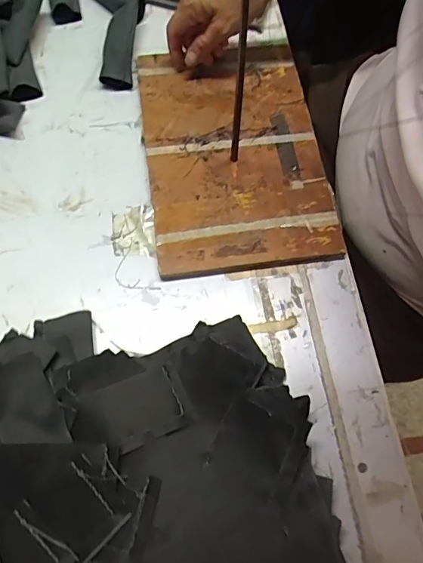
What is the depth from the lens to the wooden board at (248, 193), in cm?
46.2
